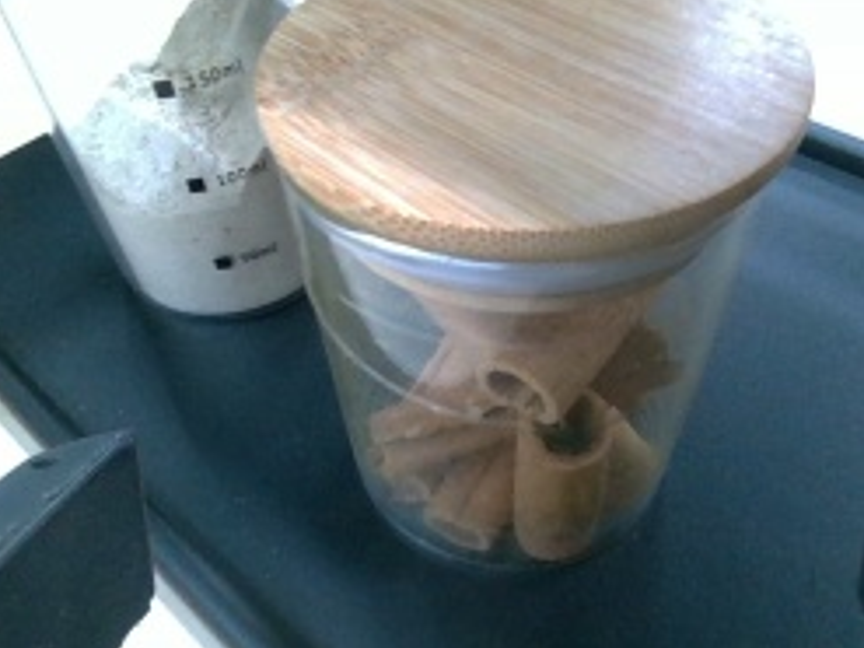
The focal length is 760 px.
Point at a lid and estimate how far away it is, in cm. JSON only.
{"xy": [515, 124], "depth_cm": 8.5}
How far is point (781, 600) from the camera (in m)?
0.139
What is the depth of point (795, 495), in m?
0.151
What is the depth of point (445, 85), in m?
0.090
